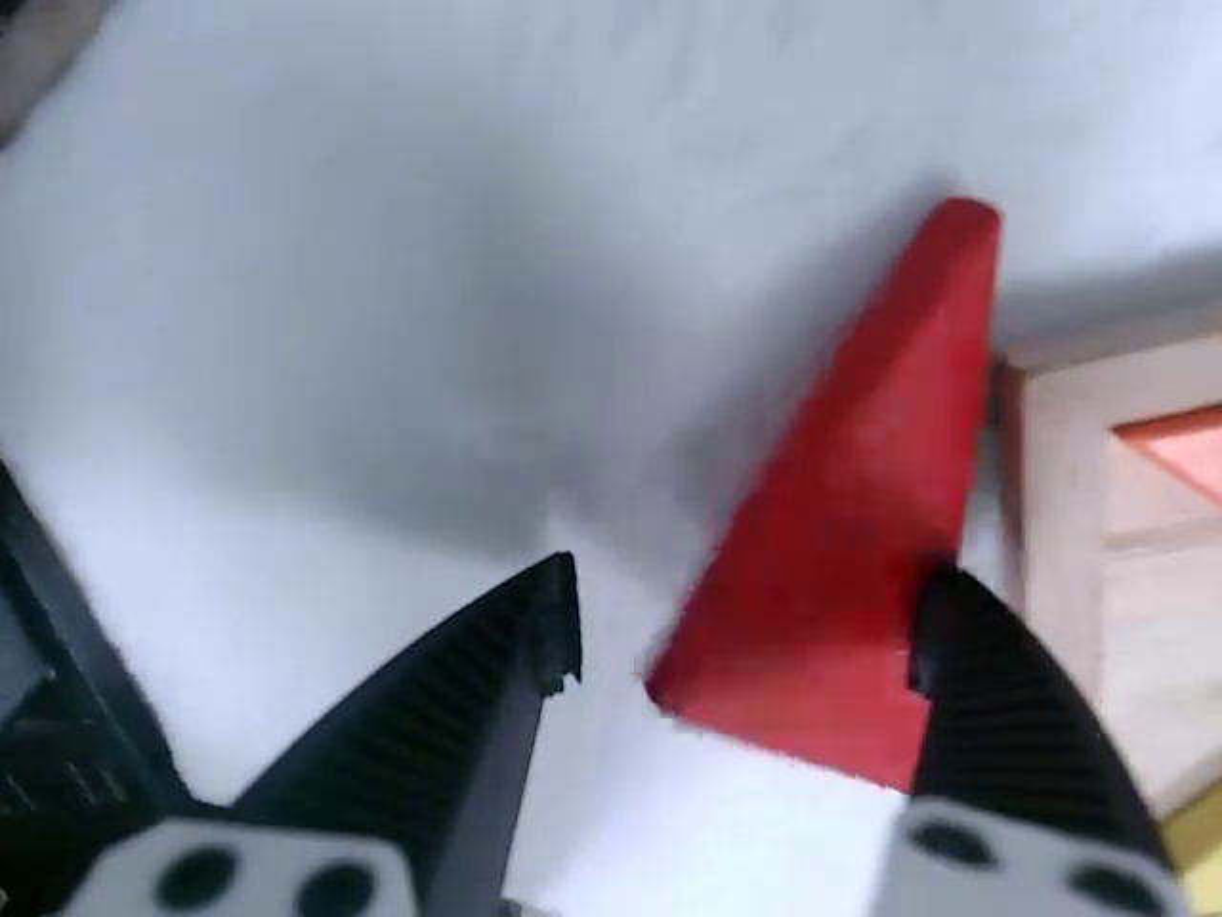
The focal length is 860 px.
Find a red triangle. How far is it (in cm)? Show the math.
Pixel: (787, 654)
Endpoints: (773, 750), (931, 217)
Size in the image = sqrt((931 - 773)^2 + (750 - 217)^2) = 556 px
Real size ≈ 7.7 cm
Depth = focal length * real size / size in the image = 860 * 7.7 / 556 = 11.9 cm
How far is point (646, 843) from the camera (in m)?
0.164
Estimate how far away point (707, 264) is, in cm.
10.2
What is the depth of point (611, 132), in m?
0.094
